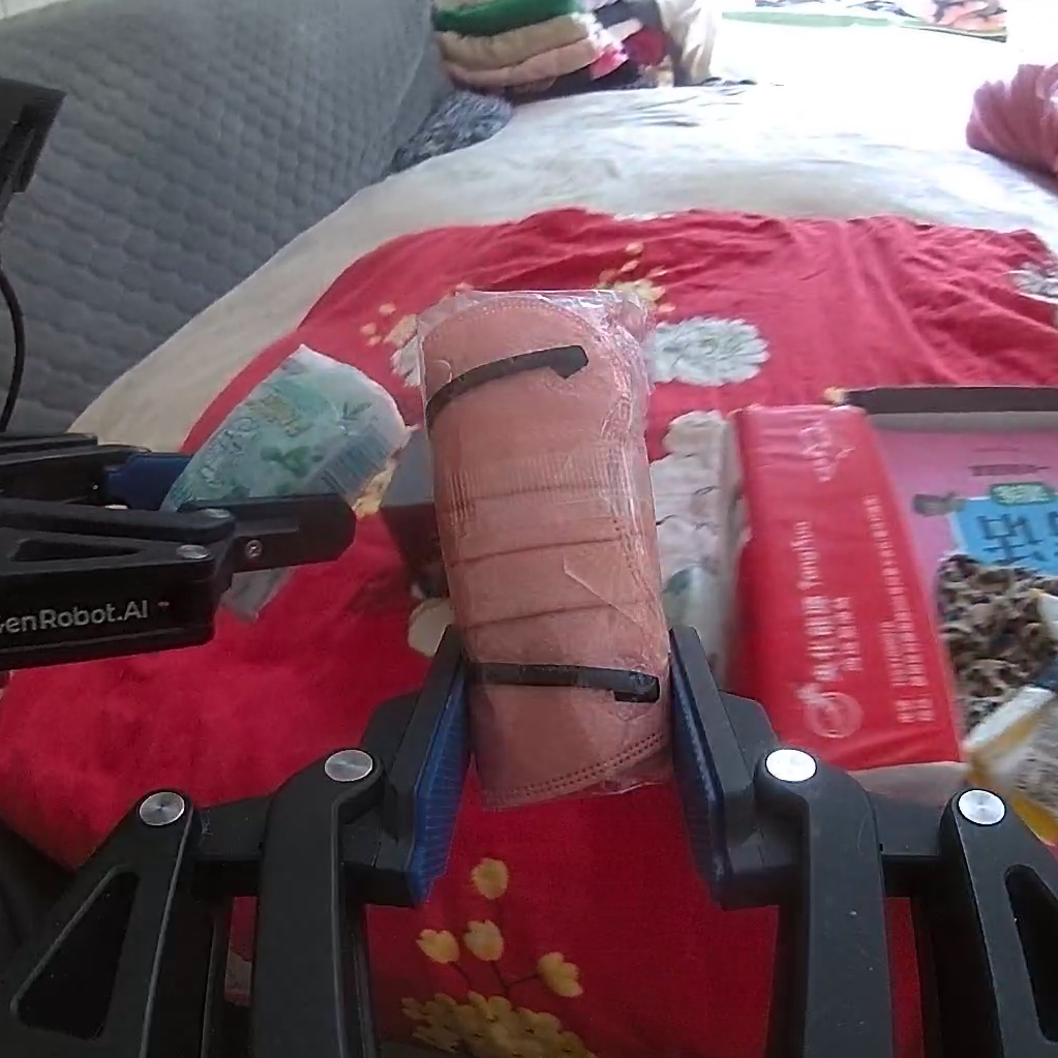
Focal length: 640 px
A gripper closing on the pink mask roll needs an opening of about 3.7 cm.
The camera is separated from the pink mask roll by 11.1 cm.
